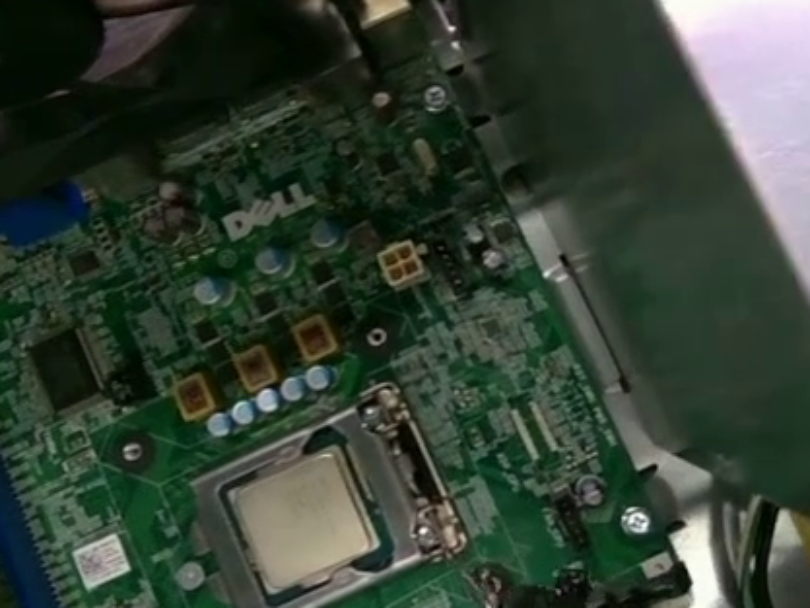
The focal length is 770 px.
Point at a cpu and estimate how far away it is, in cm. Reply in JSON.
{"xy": [303, 519], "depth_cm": 20.6}
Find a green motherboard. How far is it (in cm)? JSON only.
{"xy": [173, 329], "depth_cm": 21.8}
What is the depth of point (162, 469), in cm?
21.4
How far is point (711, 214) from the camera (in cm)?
9.2
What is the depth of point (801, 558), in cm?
22.1
